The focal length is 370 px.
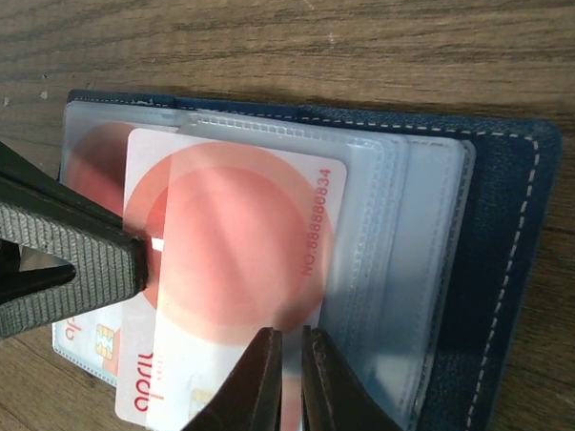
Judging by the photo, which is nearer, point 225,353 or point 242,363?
point 242,363

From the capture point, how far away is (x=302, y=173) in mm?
89

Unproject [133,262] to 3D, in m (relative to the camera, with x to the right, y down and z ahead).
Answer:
(-0.039, 0.012, 0.095)

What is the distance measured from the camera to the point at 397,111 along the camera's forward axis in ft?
0.297

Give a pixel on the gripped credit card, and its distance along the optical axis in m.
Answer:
(231, 245), 0.095 m

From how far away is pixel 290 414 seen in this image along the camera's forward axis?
94 mm

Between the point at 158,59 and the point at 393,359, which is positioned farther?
the point at 158,59

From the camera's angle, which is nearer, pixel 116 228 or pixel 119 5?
pixel 116 228

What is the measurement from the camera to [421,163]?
76 mm

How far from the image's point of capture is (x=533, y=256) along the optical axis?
0.072m

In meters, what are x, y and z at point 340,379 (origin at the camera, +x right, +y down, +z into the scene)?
(0.010, 0.030, 0.067)

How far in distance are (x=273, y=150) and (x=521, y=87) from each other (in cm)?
5.5

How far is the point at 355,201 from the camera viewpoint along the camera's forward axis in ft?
0.277

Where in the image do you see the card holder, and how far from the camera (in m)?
(517, 274), 0.072 m

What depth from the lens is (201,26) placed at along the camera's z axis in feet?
0.389

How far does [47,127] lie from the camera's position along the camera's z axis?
0.532ft

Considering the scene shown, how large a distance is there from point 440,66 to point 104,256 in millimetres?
92

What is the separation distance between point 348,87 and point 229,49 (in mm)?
42

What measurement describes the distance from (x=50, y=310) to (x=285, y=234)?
63 millimetres
